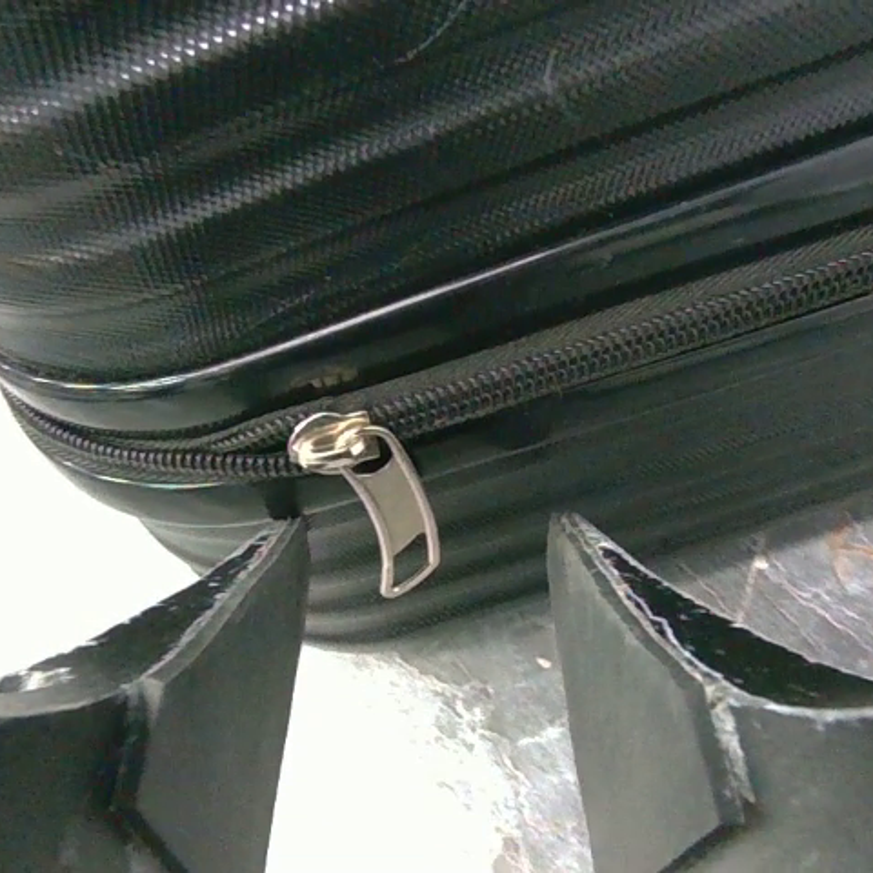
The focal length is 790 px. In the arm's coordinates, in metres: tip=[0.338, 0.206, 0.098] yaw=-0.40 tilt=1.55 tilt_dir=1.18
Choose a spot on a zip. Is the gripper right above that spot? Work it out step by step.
Zip: pixel (333, 441)
Spot straight below the gripper: (483, 692)
Error right in the image ≈ -0.012 m
Error up in the image ≈ 0.005 m
Image right, in the arm's axes = (cos(yaw), sin(yaw)) = (cos(-0.40), sin(-0.40)) = (0.921, -0.389)
Image up, in the arm's axes = (-sin(yaw), cos(yaw)) = (0.389, 0.921)
Move = error right × image right + error up × image up = -0.012 × (0.921, -0.389) + 0.005 × (0.389, 0.921) = (-0.009, 0.009) m
New position = tip + move = (0.338, 0.206) + (-0.009, 0.009) = (0.329, 0.215) m
Distance to move = √((-0.009)² + 0.009²) = 0.013 m
Lined up (within 0.02 m)? 0.013 < 0.02, so yes
